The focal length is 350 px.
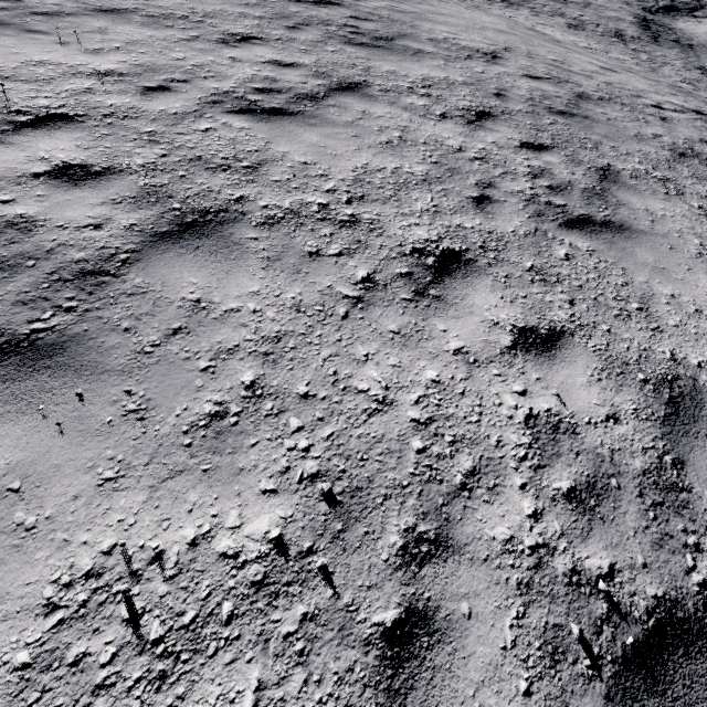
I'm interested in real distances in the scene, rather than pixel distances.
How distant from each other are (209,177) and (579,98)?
8509mm

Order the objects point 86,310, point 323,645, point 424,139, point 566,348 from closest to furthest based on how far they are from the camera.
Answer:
1. point 323,645
2. point 86,310
3. point 566,348
4. point 424,139

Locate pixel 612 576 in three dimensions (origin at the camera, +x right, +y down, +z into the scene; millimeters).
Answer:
(1401, 1204, 1912)

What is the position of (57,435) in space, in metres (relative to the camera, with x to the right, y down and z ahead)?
(-1.53, 0.43, 1.83)

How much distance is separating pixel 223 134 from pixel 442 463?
4.05 meters

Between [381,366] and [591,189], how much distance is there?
180 inches

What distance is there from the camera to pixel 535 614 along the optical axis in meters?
1.73

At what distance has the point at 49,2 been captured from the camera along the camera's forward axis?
18.0 ft

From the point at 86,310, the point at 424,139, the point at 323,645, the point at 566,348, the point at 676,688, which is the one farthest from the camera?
the point at 424,139

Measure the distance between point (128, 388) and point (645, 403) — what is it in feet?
11.8

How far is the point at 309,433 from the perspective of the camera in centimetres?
207

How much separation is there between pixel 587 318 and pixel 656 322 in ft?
2.65

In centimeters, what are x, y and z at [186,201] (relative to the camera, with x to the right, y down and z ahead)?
(-146, -132, 308)

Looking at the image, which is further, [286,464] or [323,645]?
[286,464]

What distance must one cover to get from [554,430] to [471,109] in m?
5.68

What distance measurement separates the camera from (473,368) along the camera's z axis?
2.58m

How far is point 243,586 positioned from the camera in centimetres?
160

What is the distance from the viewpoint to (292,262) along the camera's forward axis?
2879 millimetres

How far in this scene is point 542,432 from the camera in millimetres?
2369

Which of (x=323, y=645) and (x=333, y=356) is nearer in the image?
(x=323, y=645)

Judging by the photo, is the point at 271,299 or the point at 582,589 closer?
the point at 582,589

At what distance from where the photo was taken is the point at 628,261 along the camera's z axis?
3.93 m

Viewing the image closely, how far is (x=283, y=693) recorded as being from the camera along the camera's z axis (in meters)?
1.41
